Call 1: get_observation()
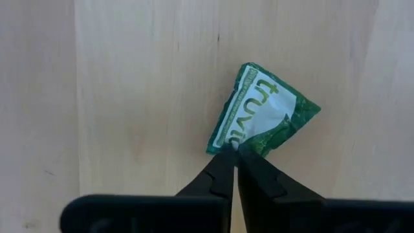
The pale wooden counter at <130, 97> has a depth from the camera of 4 in.
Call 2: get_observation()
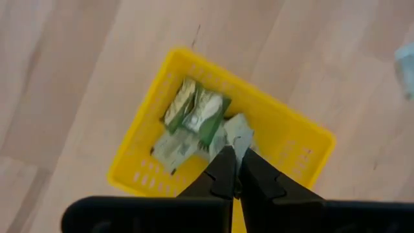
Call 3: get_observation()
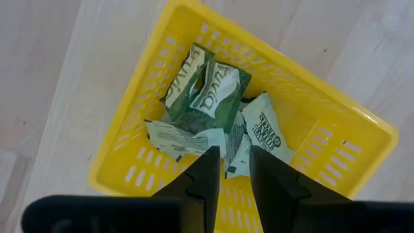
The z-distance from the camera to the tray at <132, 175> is 5 in.
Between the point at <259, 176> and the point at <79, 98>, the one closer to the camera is the point at <259, 176>.
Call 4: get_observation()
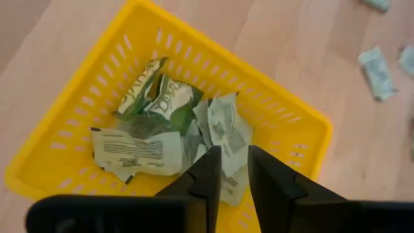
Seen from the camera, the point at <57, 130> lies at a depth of 4 in.
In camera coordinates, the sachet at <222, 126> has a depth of 6 in.
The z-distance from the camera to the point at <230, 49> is 8 in.
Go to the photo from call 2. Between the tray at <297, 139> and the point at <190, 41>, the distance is 6 in.
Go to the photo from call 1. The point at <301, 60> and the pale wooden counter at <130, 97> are 3 in apart.
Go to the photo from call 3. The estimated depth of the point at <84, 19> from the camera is 6 in.
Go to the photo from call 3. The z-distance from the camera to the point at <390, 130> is 5 in.
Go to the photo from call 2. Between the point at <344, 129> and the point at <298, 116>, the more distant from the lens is the point at <344, 129>.
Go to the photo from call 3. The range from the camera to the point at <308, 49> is 6 in.
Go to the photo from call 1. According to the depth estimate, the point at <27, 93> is 4 in from the camera.
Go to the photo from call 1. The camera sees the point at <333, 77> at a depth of 4 in.
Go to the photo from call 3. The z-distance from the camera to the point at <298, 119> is 7 in.
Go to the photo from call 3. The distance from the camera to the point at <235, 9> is 6 in.
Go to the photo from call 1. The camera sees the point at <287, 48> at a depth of 4 in.
